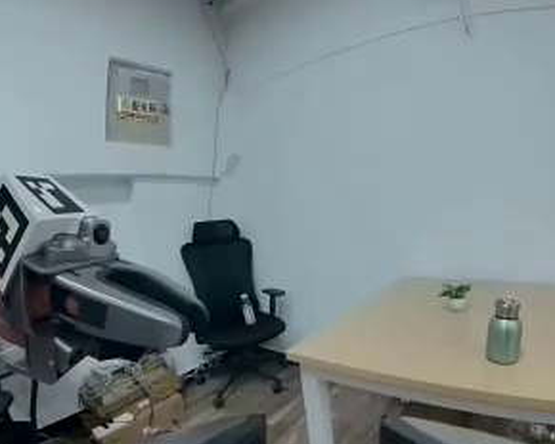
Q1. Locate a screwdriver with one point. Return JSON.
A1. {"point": null}

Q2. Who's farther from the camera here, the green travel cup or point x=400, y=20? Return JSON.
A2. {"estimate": "point x=400, y=20"}

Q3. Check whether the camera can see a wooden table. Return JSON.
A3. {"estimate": true}

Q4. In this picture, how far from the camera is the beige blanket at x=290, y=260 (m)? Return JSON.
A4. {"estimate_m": null}

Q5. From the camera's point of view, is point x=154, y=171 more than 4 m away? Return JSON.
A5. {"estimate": false}

